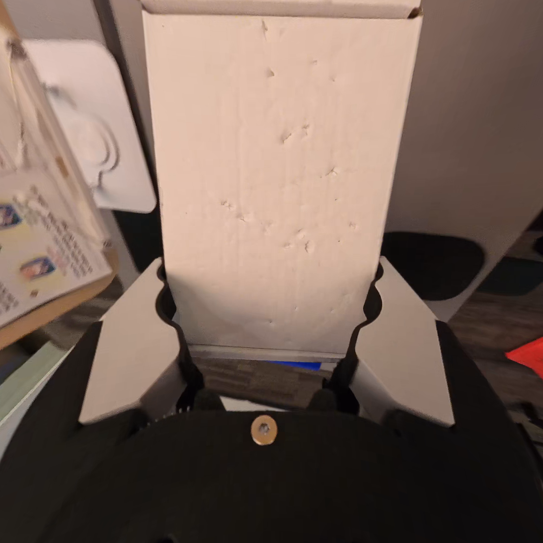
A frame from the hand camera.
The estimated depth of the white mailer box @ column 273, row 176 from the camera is 0.099 m.
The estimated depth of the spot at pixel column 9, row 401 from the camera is 2.323 m.
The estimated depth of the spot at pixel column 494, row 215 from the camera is 0.330 m.
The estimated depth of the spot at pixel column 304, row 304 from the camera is 0.116 m.
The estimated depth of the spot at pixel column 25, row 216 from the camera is 0.242 m.
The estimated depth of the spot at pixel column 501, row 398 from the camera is 1.785 m.
